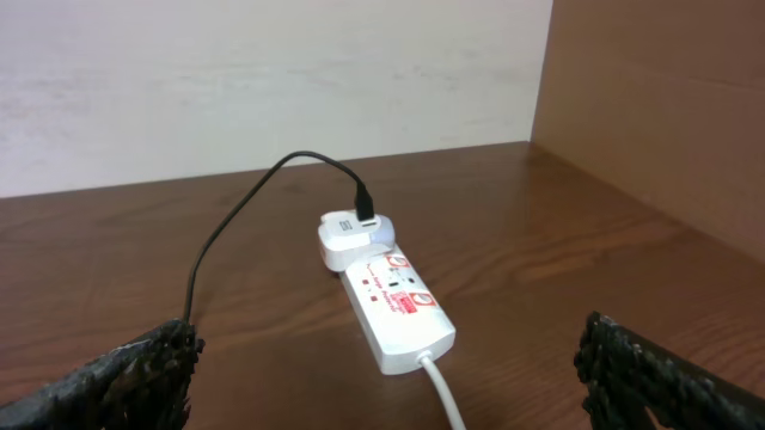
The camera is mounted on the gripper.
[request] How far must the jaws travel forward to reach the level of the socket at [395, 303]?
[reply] Approximately 18.1 cm.
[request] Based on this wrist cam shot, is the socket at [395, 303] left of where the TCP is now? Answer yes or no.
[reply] No.
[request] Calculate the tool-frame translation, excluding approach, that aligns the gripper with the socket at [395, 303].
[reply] 1.2 cm to the right, 12.4 cm down.
